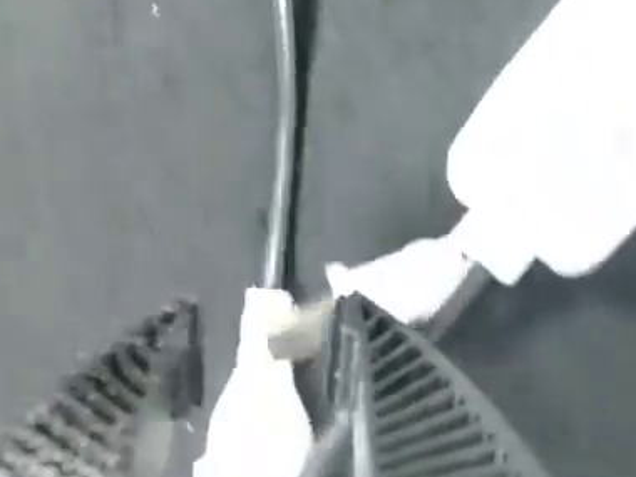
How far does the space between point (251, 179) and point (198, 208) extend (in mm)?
13

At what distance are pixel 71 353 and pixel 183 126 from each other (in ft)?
0.187

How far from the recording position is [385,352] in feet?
0.379

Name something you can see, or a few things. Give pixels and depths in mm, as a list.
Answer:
- white socket block (610, 111): 114 mm
- white two-prong plug (253, 420): 144 mm

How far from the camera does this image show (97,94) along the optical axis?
0.542ft

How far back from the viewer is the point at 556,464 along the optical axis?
0.141 m

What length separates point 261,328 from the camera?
14.7 cm

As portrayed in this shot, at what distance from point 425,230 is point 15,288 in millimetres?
94

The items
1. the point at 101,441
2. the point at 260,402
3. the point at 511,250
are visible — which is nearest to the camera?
the point at 101,441

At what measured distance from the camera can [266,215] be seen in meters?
0.155

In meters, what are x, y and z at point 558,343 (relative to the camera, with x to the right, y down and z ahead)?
(0.043, 0.019, 0.141)

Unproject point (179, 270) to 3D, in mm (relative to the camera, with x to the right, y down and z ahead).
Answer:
(-29, 7, 160)

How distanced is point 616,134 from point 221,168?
77 mm

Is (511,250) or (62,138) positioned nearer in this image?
(511,250)

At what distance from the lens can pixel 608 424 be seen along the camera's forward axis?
0.457ft

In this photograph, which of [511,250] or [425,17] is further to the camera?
[425,17]

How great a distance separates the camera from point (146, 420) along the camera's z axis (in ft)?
0.330

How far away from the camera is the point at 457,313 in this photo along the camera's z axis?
0.139 m
